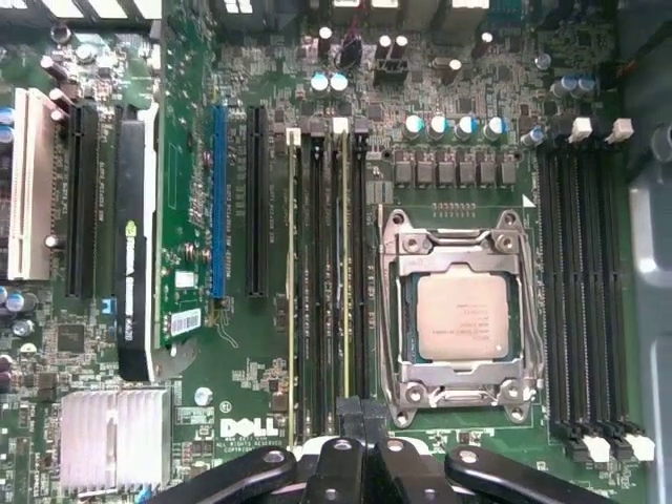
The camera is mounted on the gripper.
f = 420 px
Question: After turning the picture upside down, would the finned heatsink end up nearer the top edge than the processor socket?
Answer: yes

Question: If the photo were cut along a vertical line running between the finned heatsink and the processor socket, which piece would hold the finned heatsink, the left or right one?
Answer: left

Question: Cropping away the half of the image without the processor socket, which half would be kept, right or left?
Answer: right

